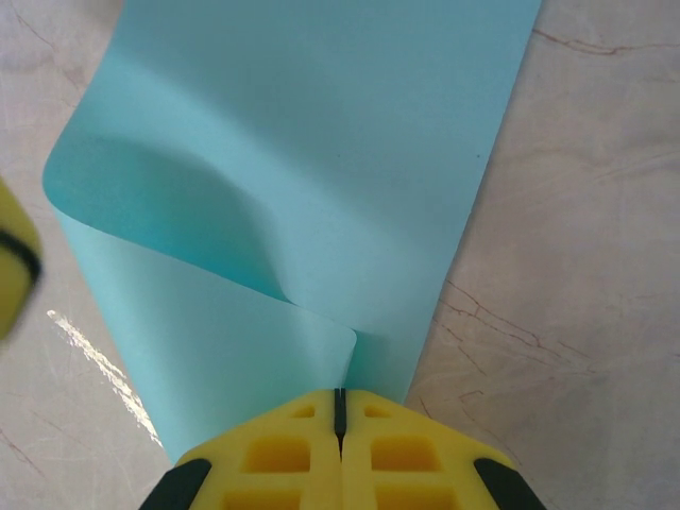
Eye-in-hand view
Give the depth of point (551,196) relative to the camera. (in cm) Number only.
7.9

Give the depth of the paper at (319,159) relative to the camera. (in cm) Number only.
9.1

Give the depth of point (670,358) relative to the camera. (in cm) Number only.
7.5

